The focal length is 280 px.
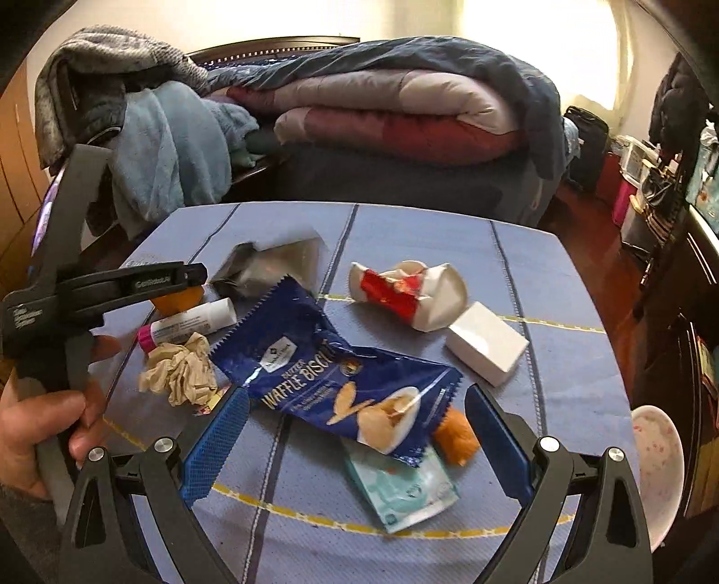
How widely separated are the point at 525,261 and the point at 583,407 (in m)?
0.162

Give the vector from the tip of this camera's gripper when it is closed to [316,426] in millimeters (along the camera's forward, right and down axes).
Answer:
(-4, -20, 21)

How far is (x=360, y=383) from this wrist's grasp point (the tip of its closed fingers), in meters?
0.021

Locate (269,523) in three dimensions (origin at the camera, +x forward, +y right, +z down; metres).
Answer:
(0.111, -0.047, 0.117)

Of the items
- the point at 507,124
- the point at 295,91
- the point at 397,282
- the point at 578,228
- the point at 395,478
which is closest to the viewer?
the point at 395,478

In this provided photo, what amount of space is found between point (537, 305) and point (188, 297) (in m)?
0.296

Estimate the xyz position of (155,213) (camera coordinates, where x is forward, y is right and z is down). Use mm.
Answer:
(402, -384, -183)

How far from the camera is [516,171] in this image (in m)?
0.357

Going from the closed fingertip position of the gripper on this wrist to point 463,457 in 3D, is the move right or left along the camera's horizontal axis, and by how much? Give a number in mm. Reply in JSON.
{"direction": "right", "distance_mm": 54}

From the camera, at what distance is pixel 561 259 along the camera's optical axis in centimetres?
25.1

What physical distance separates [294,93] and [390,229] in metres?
0.510

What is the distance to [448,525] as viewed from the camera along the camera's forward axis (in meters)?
0.108

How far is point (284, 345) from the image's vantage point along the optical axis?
165 mm

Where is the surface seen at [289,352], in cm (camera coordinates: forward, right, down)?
(16.6, -4.1, 2.7)

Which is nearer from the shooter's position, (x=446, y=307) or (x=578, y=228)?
(x=446, y=307)

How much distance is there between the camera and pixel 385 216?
0.980 ft

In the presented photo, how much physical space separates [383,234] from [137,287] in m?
0.227

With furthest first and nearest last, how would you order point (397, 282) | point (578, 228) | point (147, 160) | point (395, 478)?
1. point (578, 228)
2. point (147, 160)
3. point (397, 282)
4. point (395, 478)

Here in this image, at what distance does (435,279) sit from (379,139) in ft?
1.202

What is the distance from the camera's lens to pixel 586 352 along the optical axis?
171 mm

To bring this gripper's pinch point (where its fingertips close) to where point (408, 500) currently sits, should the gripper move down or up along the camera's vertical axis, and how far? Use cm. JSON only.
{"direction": "down", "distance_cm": 5.8}

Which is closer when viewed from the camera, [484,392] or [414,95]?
[484,392]

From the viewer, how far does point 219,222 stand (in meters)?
0.315

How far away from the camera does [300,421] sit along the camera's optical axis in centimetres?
15.3

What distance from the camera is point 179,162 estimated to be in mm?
426

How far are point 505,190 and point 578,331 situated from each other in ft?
0.881

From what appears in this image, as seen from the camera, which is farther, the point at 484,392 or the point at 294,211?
the point at 294,211
